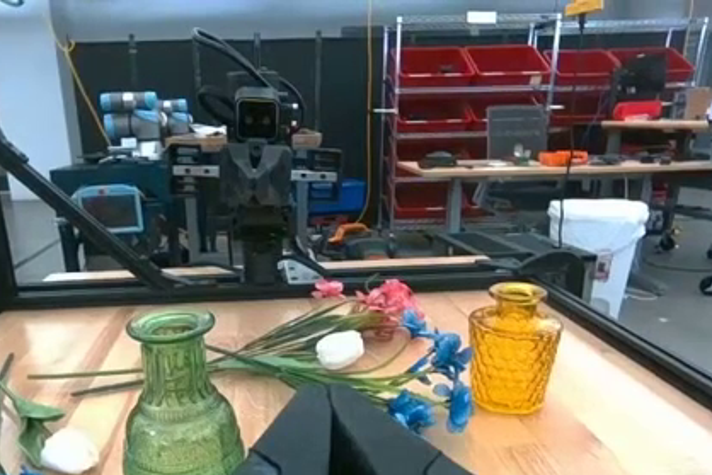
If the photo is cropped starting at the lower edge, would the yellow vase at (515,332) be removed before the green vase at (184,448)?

no

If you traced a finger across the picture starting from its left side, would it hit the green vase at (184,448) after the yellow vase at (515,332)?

no

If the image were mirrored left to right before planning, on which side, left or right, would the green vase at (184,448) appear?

right

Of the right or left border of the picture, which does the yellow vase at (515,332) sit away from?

left

